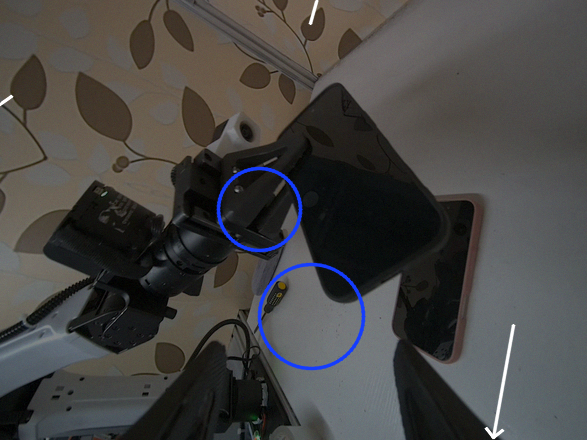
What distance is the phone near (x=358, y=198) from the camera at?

14.2 cm

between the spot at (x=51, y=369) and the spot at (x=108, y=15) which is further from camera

the spot at (x=108, y=15)

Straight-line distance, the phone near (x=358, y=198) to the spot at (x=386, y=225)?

2.4 cm

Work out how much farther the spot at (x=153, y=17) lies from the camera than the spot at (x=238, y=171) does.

43.4 cm

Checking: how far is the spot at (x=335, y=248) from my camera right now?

14.1 cm

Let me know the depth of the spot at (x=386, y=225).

12.5 cm

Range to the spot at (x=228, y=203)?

19.0 cm

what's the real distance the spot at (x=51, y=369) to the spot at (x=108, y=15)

71.5 cm

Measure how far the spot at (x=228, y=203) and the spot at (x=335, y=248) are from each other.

9.2 cm

